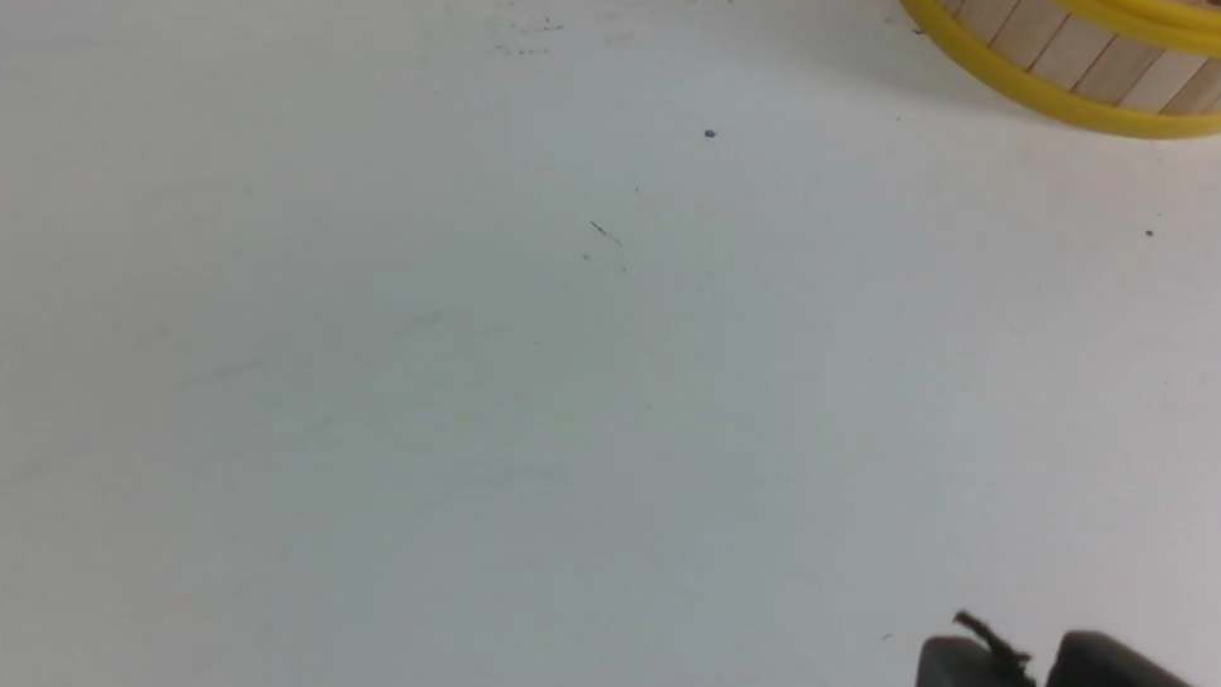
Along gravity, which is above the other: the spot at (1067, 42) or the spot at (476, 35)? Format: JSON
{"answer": "spot at (1067, 42)"}
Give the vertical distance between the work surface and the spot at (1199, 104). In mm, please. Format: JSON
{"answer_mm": 22}
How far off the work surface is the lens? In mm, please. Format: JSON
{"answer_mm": 377}
